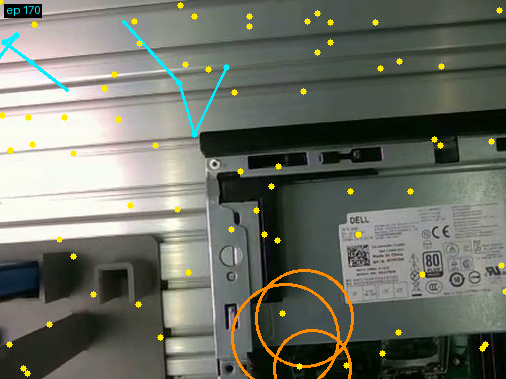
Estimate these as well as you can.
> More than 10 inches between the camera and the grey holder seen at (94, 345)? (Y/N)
Y
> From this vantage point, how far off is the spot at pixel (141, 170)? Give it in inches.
14.8
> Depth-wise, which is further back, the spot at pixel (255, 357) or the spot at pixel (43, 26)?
spot at pixel (43, 26)
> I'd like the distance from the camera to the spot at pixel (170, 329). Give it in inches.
14.4
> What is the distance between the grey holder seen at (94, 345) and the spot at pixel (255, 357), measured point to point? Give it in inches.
8.6
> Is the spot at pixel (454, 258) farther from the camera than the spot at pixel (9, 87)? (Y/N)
N
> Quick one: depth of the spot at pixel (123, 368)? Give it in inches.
14.1
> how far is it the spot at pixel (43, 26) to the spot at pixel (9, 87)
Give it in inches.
2.4
